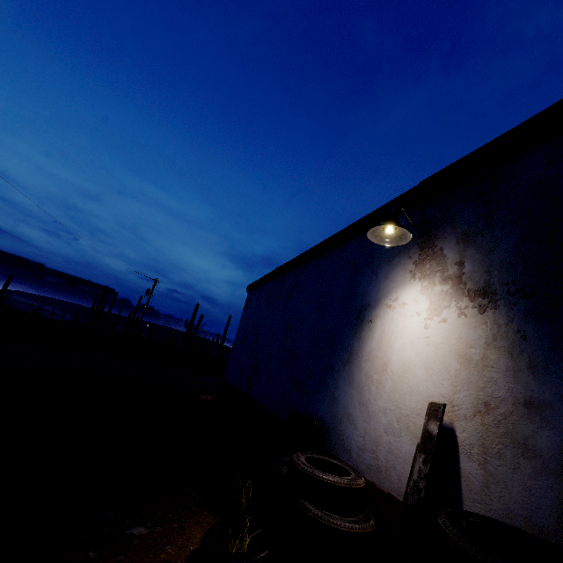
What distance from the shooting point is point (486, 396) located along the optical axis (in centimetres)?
216

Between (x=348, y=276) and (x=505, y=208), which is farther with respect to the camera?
(x=348, y=276)

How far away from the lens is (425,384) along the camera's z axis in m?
2.66

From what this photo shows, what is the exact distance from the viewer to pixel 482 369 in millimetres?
2244

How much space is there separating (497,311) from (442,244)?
0.98 meters

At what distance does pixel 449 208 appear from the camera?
3104 mm

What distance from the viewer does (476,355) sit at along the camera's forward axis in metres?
2.32

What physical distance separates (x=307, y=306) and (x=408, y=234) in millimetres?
2875

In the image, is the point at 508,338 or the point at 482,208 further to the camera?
the point at 482,208

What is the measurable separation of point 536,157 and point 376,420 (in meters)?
2.89

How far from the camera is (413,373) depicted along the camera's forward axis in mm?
2814

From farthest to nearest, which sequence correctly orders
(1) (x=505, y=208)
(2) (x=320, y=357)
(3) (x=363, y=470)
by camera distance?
(2) (x=320, y=357) → (3) (x=363, y=470) → (1) (x=505, y=208)

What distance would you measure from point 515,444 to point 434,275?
5.21 feet

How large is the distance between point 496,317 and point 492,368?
1.34ft

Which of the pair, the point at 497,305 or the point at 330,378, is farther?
the point at 330,378

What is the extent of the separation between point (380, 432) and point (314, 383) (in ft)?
5.07

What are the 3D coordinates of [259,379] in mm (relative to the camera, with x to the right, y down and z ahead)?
(-529, 2314, 6641)

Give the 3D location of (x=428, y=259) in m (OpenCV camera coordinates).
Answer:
(1.64, -0.25, 3.13)

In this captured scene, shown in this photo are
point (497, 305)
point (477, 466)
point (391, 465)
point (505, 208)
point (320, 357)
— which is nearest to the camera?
point (477, 466)

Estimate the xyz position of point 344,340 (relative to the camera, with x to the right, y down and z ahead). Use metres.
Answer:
(0.91, 0.86, 4.06)

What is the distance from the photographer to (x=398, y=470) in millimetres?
2615

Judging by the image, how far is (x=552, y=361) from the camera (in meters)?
1.86

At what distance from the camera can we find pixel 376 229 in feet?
10.3
